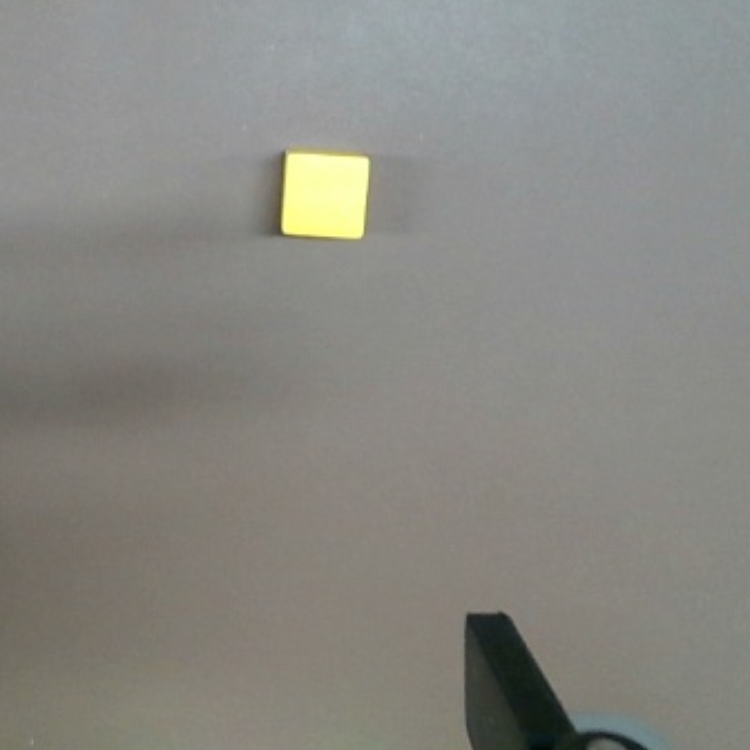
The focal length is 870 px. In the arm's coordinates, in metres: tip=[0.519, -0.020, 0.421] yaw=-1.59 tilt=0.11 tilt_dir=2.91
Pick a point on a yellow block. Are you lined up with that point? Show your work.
Yellow block: at (324, 184)
Spot straight below the gripper: (260, 261)
Error right in the picture ~ 0.041 m
Error up in the picture ~ 0.054 m
Picture right, in the arm's axes = (cos(yaw), sin(yaw)) = (cos(-1.59), sin(-1.59)) = (-0.019, -1.000)
Picture up, in the arm's axes = (-sin(yaw), cos(yaw)) = (1.000, -0.019)
Move = error right * picture right + error up * picture up = 0.041 * (-0.019, -1.000) + 0.054 * (1.000, -0.019) = (0.053, -0.042) m
New position = tip + move = (0.519, -0.020) + (0.053, -0.042) = (0.572, -0.062) m
Distance to move = sqrt(0.053**2 + (-0.042)**2) = 0.068 m
Lined up (within 0.02 m)? 0.068 >= 0.02, so no
